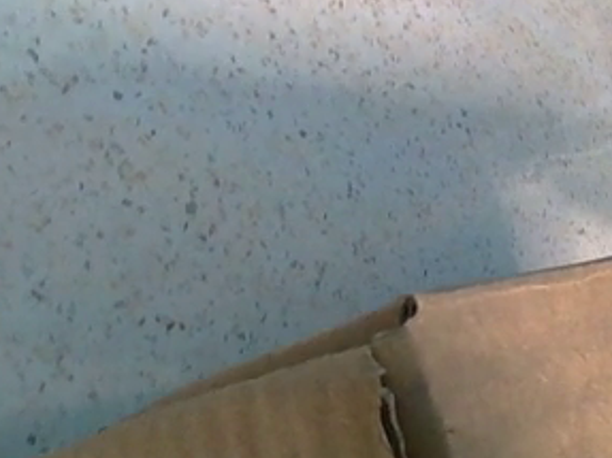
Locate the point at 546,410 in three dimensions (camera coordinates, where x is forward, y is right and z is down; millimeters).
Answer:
(102, 31, 23)

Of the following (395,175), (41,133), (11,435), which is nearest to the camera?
(11,435)

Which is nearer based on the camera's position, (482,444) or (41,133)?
(482,444)

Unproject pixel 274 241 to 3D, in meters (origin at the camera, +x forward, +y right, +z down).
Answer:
(0.291, -0.010, 0.005)

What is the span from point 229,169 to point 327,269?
51mm

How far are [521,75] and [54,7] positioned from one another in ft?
0.859

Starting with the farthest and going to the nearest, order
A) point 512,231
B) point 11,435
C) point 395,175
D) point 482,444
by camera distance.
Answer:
point 512,231, point 395,175, point 11,435, point 482,444

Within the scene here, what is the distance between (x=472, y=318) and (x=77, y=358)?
156mm

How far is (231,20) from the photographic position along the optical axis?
0.306 meters

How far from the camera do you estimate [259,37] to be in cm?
31.4

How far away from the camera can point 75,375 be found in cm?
23.0

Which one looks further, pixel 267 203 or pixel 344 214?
pixel 344 214

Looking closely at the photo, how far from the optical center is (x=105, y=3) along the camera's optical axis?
0.890ft

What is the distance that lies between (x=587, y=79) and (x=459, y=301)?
439 mm

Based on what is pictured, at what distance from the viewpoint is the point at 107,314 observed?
0.793 feet

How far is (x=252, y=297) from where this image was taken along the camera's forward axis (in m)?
0.277

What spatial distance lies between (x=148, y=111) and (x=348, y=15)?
0.384ft

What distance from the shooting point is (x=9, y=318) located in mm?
223

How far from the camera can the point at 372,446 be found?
8.9 cm

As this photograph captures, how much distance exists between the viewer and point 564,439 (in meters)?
0.101

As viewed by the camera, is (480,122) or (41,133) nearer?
(41,133)

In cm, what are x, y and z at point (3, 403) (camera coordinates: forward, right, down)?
(21.6, -7.4, 4.4)

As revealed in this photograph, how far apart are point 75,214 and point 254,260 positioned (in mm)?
62
